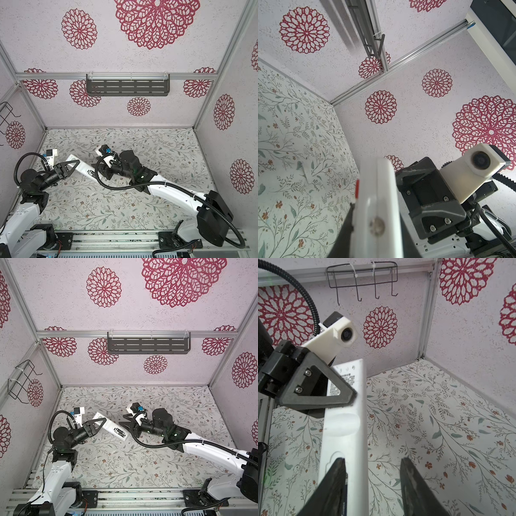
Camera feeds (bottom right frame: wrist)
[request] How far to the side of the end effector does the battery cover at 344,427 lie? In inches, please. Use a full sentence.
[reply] Taken left-right from the claw, the battery cover at 344,427 is located 1.1 inches to the left.
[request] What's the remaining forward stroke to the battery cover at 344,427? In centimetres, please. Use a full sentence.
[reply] The forward offset of the battery cover at 344,427 from the gripper's fingertips along the gripper's axis is 5.1 centimetres.
